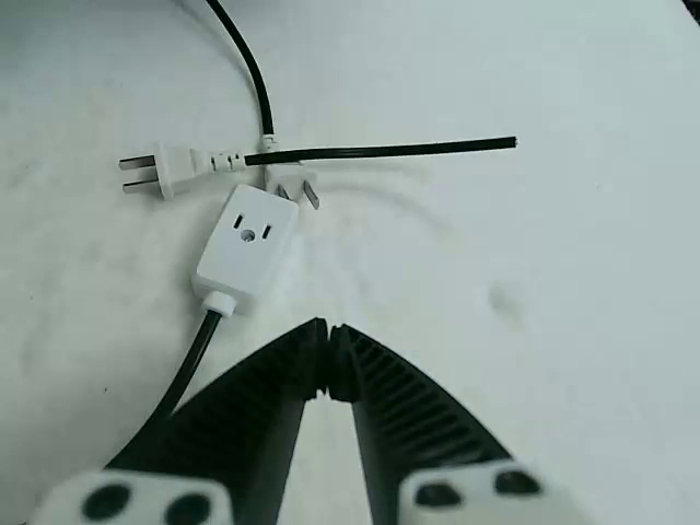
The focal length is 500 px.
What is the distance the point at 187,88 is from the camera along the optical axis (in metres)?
0.248

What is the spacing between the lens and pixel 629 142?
303mm

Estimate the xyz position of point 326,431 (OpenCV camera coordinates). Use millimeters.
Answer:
(-6, 63, 182)

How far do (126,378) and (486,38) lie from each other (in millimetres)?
290

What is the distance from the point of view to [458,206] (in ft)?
0.819

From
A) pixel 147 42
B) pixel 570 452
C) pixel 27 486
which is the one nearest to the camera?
pixel 27 486

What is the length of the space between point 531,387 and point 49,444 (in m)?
0.181

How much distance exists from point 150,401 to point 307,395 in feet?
0.271

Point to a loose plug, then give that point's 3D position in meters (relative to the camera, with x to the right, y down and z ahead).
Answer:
[176,168], at (-0.070, -0.038, 0.209)

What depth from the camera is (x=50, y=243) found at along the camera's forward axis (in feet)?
0.636

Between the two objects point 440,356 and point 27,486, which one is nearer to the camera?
point 27,486

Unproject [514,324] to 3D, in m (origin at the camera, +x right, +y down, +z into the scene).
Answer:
(0.077, 0.029, 0.223)

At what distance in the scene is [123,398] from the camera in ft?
0.567

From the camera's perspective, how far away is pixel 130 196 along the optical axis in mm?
211

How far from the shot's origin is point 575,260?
0.816 ft

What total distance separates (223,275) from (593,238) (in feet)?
0.623

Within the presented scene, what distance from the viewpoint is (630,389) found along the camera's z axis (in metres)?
0.219

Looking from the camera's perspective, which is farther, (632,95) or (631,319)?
(632,95)
